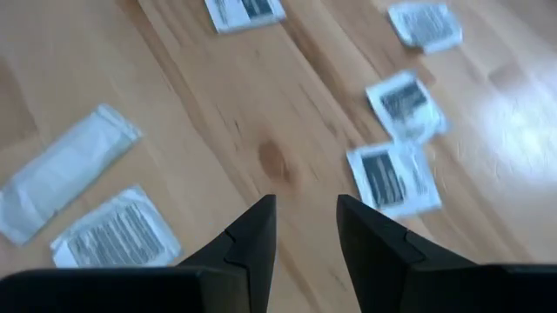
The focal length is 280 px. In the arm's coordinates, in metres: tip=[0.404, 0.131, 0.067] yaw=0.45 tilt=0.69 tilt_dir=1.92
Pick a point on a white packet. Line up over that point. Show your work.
White packet: pixel (55, 177)
Where the gripper would land: (291, 222)
Gap right in the picture ≈ -0.140 m
Gap up in the picture ≈ 0.023 m
Picture right, in the arm's axes = (cos(yaw), sin(yaw)) = (cos(0.45), sin(0.45)) = (0.900, 0.435)
Picture up, in the arm's axes = (-sin(yaw), cos(yaw)) = (-0.435, 0.900)
Move = gap right × picture right + gap up × picture up = -0.140 × (0.900, 0.435) + 0.023 × (-0.435, 0.900) = (-0.136, -0.040) m
New position = tip + move = (0.404, 0.131) + (-0.136, -0.040) = (0.268, 0.091) m
Distance to move = √((-0.136)² + (-0.040)²) = 0.142 m
Lined up already (within 0.02 m)? 0.142 ≥ 0.02, so no
